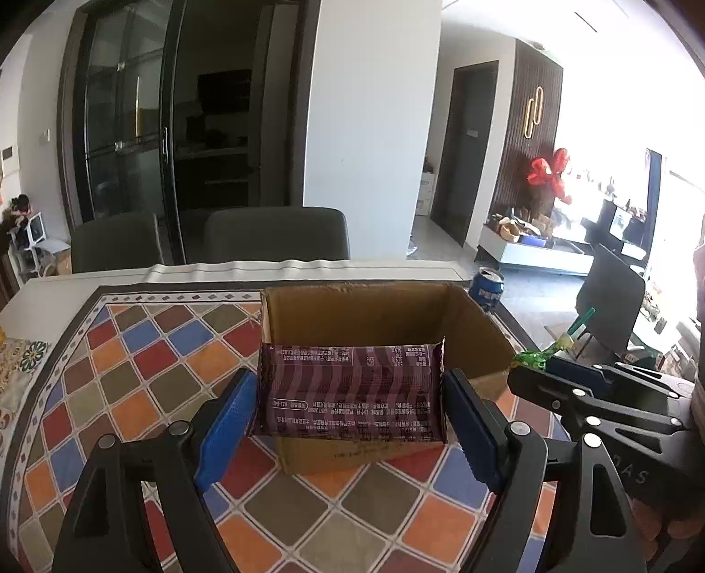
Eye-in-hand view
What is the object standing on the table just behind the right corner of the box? A blue drink can.
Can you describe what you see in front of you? I see a room with a table covered in a colourful diamond tile pattern, and robot grippers reaching over it. Something in a striped wrapper is held up in front of a container, with a drink nearby. Behind the table are dark chairs, glass-paned doors and a bright living area.
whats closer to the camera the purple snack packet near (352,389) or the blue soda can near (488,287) The purple snack packet is closer.
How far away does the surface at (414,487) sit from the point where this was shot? The depth is 246 millimetres.
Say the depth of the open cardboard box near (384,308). Roughly 326 millimetres.
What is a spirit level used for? It is used to check whether a surface is perfectly horizontal or vertical.
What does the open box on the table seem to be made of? It seems to be made of cardboard.
